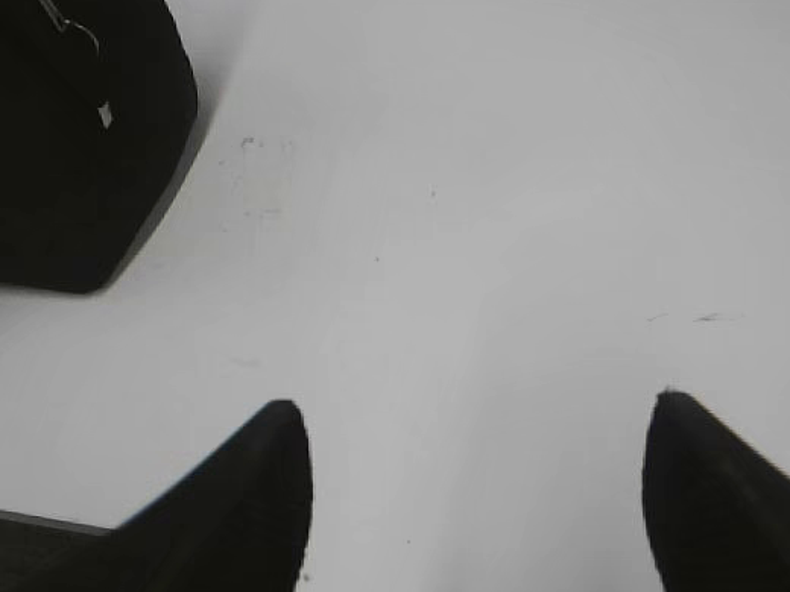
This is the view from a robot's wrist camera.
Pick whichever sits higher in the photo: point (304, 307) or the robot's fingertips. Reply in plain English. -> In the photo, point (304, 307) appears higher than the robot's fingertips.
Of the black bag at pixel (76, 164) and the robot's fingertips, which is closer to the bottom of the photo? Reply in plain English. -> The robot's fingertips are closer to the bottom edge than the black bag at pixel (76, 164).
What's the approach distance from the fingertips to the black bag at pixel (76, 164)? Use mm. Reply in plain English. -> 248 mm from the fingertips.
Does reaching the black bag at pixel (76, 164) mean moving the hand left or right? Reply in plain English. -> Looks like left.
